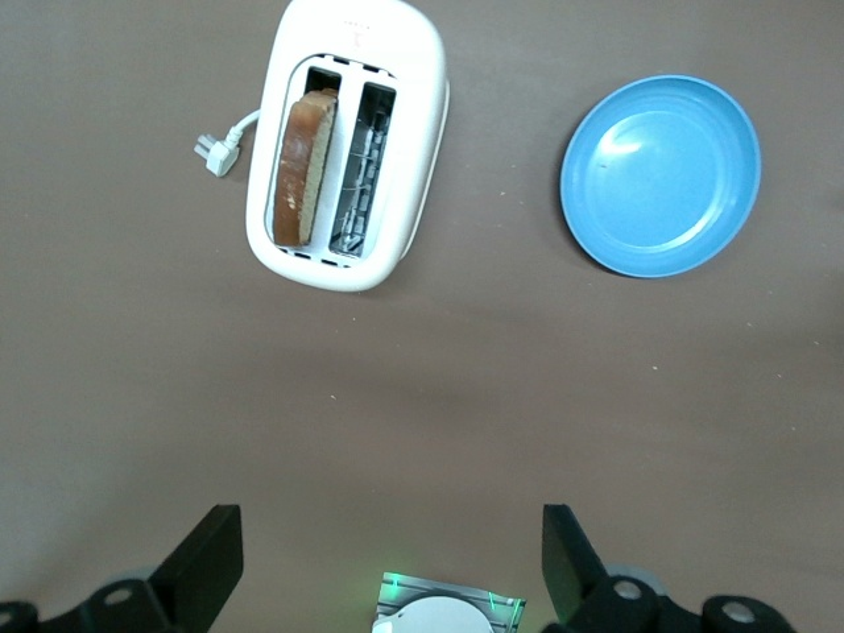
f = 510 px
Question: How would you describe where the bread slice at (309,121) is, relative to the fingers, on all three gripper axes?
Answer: 6.4 centimeters to the left, 17.5 centimeters up, 17.4 centimeters forward

